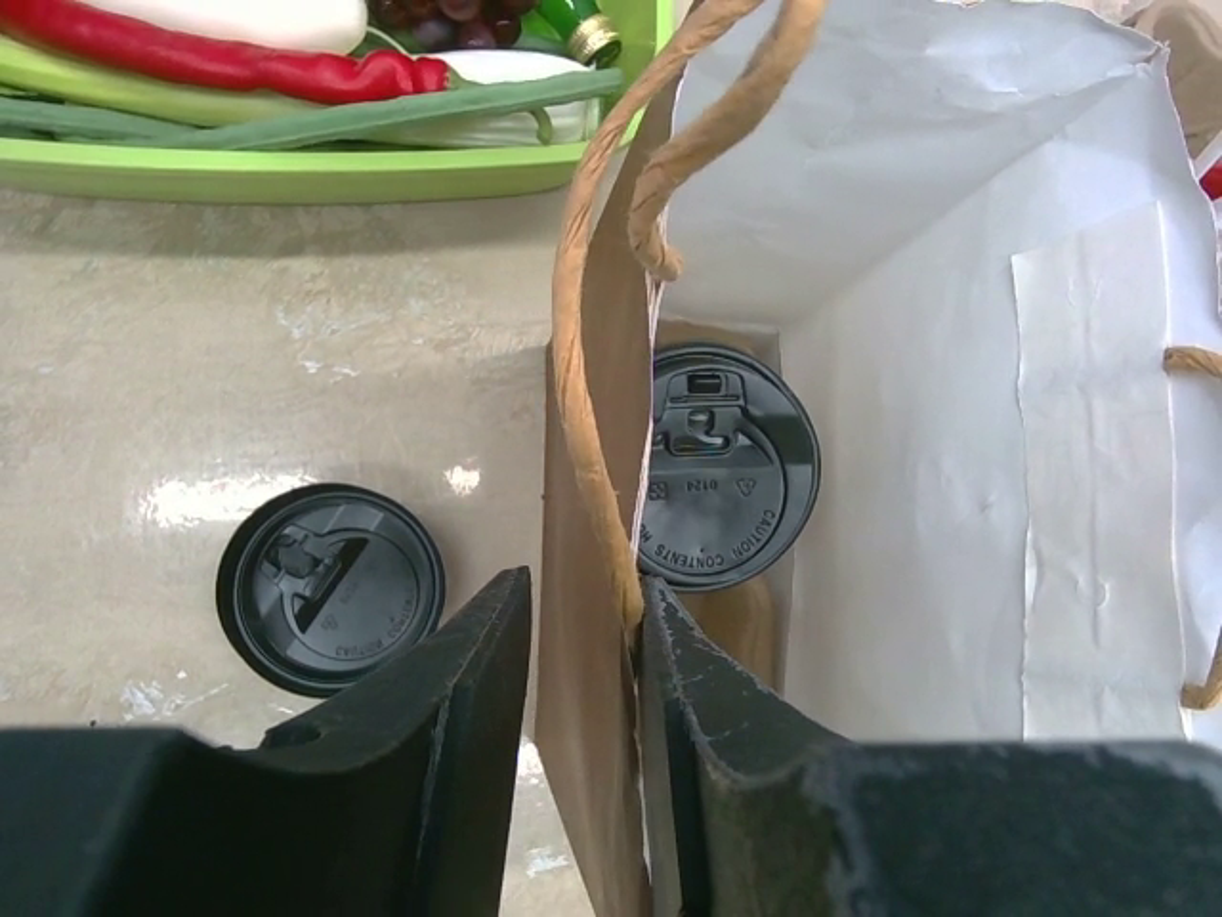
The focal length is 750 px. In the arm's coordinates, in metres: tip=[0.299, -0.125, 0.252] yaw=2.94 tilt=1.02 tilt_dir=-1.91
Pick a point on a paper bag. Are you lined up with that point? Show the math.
Paper bag: at (1033, 167)
Spot straight below the gripper: (494, 588)
Error right in the image ~ 0.134 m
Error up in the image ~ 0.119 m
Image right, in the arm's axes = (cos(yaw), sin(yaw)) = (cos(2.94), sin(2.94)) = (-0.980, 0.200)
Image up, in the arm's axes = (-sin(yaw), cos(yaw)) = (-0.200, -0.980)
Move = error right * image right + error up * image up = 0.134 * (-0.980, 0.200) + 0.119 * (-0.200, -0.980) = (-0.155, -0.090) m
Goal = tip + move = (0.299, -0.125) + (-0.155, -0.090) = (0.144, -0.215) m
Length of the move = sqrt((-0.155)**2 + (-0.090)**2) = 0.179 m
Lined up (within 0.02 m)? 0.179 >= 0.02, so no
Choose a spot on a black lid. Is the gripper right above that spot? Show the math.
Black lid: at (333, 577)
Spot straight below the gripper: (494, 588)
Error right in the image ~ -0.074 m
Error up in the image ~ 0.004 m
Image right, in the arm's axes = (cos(yaw), sin(yaw)) = (cos(2.94), sin(2.94)) = (-0.980, 0.200)
Image up, in the arm's axes = (-sin(yaw), cos(yaw)) = (-0.200, -0.980)
Move = error right * image right + error up * image up = -0.074 * (-0.980, 0.200) + 0.004 * (-0.200, -0.980) = (0.072, -0.019) m
Goal = tip + move = (0.299, -0.125) + (0.072, -0.019) = (0.371, -0.144) m
Length of the move = sqrt(0.072**2 + (-0.019)**2) = 0.074 m
Lined up (within 0.02 m)? 0.074 >= 0.02, so no
